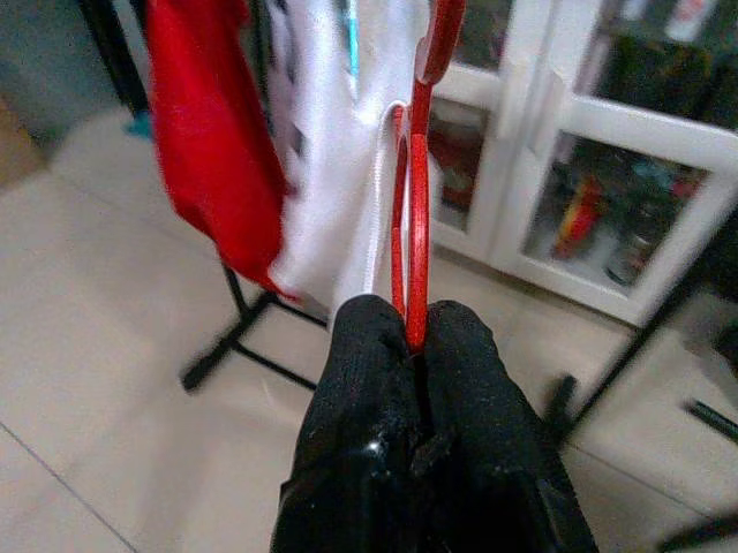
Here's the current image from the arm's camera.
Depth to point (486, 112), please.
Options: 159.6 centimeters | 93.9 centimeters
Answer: 93.9 centimeters
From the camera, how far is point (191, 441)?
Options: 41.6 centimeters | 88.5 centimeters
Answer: 88.5 centimeters
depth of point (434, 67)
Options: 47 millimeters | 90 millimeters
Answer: 90 millimeters
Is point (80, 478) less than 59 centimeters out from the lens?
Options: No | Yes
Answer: No
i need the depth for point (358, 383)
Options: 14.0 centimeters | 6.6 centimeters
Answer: 6.6 centimeters
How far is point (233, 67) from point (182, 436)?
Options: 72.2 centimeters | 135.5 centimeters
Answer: 72.2 centimeters
